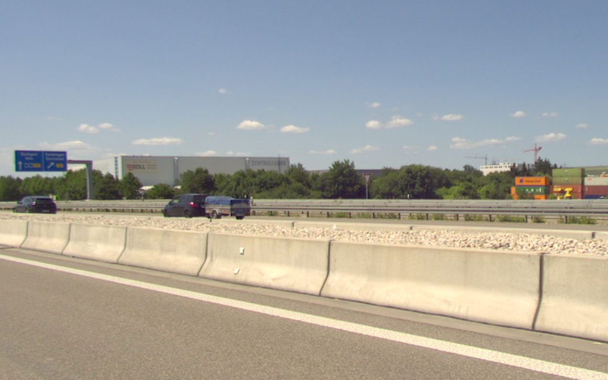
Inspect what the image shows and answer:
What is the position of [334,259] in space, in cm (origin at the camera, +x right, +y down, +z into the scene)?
(47, 100, 861)

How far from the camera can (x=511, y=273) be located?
6309 millimetres

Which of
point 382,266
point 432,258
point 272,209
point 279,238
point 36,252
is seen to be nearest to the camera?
point 432,258

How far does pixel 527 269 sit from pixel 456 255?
984 millimetres

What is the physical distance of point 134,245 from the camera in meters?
13.7

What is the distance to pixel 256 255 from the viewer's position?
10.1m

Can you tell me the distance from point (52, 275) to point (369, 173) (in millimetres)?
43073

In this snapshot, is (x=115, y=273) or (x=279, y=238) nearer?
(x=279, y=238)

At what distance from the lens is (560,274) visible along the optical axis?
5.86 metres

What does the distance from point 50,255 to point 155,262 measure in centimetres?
540

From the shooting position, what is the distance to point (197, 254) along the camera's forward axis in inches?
460

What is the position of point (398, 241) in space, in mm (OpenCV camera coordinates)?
(1442, 750, 8721)

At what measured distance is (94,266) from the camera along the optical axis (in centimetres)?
1340

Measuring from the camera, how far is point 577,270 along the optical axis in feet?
18.7

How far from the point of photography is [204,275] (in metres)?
11.1

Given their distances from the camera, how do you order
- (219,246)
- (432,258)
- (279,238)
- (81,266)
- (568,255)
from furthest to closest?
(81,266)
(219,246)
(279,238)
(432,258)
(568,255)

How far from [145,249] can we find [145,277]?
2.08 m

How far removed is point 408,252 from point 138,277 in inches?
228

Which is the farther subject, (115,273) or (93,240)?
(93,240)

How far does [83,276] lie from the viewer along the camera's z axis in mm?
11882

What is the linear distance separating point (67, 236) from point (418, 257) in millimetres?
12313

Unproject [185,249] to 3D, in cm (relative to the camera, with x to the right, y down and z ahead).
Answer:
(-229, 114, 1205)

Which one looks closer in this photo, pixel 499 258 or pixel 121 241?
pixel 499 258
